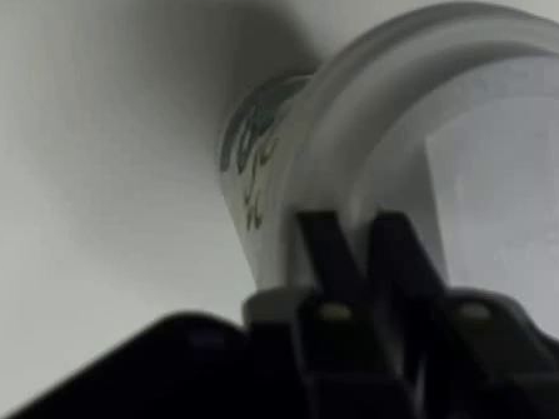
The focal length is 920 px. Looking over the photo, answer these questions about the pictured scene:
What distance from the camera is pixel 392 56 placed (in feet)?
0.560

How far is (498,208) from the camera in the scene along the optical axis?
0.574ft

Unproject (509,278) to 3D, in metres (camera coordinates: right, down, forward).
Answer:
(0.043, 0.013, 0.179)

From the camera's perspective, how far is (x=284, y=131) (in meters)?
0.178

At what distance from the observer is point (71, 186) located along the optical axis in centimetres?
29.3

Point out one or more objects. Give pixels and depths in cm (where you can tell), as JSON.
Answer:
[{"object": "cup wall", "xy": [255, 146]}, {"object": "lid", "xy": [550, 195], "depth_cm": 17.7}]

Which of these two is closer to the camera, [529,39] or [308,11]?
[529,39]

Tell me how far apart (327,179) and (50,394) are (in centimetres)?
7.8

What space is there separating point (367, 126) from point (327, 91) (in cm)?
1.1

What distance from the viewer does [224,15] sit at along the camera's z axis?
0.946ft

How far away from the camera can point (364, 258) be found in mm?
167

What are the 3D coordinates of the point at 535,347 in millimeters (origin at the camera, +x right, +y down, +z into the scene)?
(33, 18, 125)

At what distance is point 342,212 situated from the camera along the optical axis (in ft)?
0.553

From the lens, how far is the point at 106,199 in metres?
0.298

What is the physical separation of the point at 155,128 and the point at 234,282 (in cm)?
6.2

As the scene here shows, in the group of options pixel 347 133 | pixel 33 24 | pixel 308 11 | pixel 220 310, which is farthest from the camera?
pixel 220 310

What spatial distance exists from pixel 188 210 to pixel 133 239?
0.068 ft

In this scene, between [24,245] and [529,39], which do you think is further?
[24,245]
